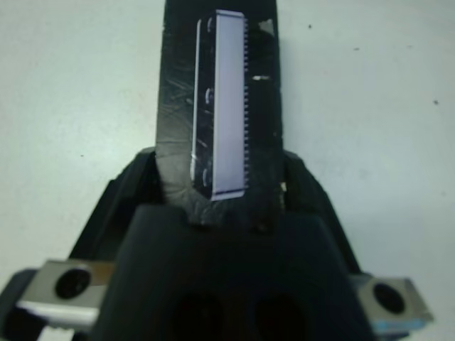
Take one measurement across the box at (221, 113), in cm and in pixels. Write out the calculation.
Real size ≈ 5.4 cm
Opposite edges: (158, 113), (280, 113)
Apparent size = 280 − 158 = 122 px
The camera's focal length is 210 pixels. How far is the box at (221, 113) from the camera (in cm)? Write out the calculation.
Depth = focal length × real size ÷ apparent size = 210 × 5.4 ÷ 122 = 9.3 cm
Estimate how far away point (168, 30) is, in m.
0.10
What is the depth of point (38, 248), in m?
0.10
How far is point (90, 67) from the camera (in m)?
0.11
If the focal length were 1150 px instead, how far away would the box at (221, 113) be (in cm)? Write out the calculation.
Depth = focal length × real size ÷ apparent size = 1150 × 5.4 ÷ 122 = 50.9 cm
